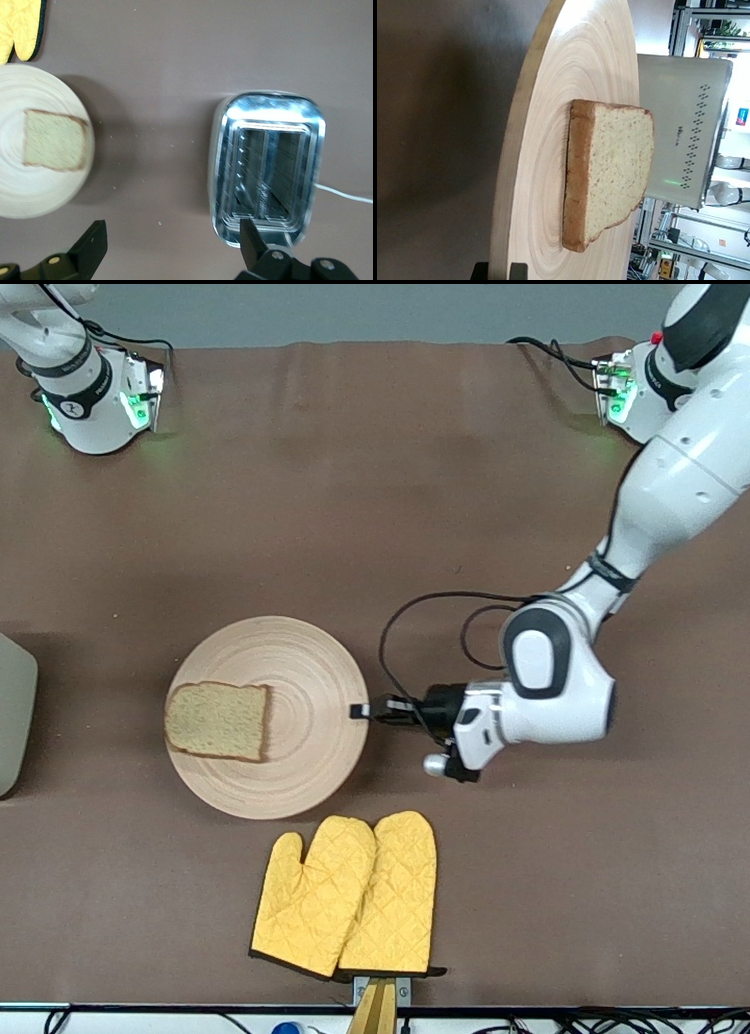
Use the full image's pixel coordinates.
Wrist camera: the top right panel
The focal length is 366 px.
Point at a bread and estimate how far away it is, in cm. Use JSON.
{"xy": [609, 166], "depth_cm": 26.4}
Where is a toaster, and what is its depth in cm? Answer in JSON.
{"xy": [684, 132], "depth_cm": 57.6}
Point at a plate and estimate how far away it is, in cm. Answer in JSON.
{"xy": [547, 118], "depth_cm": 21.6}
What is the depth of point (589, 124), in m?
0.236
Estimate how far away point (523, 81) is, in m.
0.145
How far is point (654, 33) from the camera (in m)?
0.916
